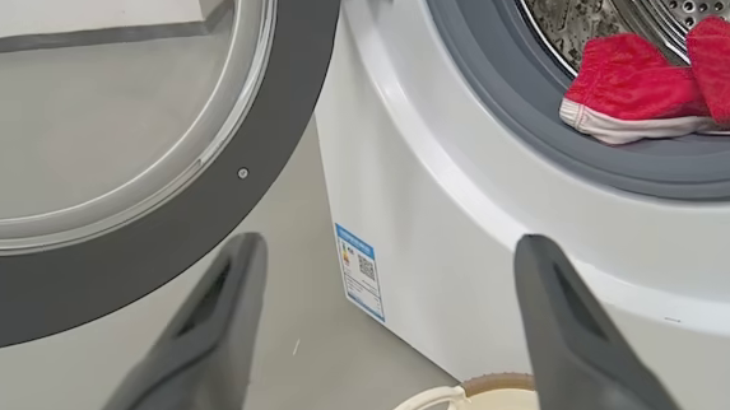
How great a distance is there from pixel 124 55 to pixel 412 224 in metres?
0.277

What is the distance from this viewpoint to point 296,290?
2.561 ft

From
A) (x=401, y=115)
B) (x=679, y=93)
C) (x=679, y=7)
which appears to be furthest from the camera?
(x=679, y=7)

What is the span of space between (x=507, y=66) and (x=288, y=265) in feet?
1.520

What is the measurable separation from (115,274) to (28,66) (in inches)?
5.83

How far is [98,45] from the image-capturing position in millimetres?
385

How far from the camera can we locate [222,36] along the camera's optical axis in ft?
1.399

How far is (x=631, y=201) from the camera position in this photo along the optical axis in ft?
1.285

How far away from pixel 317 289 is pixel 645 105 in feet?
1.566

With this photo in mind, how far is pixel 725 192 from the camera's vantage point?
1.118 ft

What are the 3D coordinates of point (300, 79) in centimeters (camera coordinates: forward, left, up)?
(46.9, 5.0, 9.6)

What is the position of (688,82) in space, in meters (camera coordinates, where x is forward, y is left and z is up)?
(0.395, -0.208, 0.079)

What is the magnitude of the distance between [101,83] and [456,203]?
10.62 inches

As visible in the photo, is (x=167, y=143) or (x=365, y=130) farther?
(x=365, y=130)

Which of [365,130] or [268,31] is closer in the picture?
[268,31]

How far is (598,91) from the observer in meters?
0.411

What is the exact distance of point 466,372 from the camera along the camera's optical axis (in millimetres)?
600

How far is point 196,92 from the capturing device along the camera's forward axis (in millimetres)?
432

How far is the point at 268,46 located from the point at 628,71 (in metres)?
0.251

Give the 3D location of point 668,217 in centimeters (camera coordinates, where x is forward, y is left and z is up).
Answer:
(37.6, -18.2, -0.7)

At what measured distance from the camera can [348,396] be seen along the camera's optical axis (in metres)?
0.645

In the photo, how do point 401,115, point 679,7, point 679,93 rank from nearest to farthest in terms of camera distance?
point 679,93
point 401,115
point 679,7
